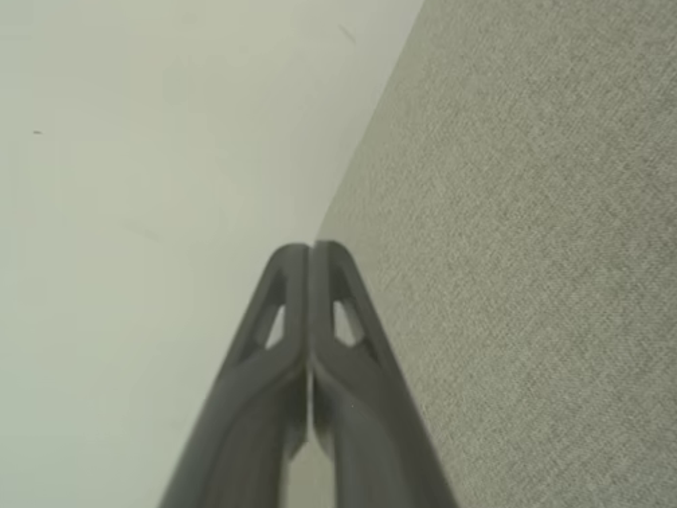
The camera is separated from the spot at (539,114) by 25.5 cm.
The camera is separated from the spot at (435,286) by 29.3 cm.
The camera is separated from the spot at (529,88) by 26.9 cm.
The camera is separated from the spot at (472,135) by 30.8 cm.
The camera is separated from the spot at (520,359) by 22.0 cm.
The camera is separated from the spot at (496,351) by 23.4 cm.
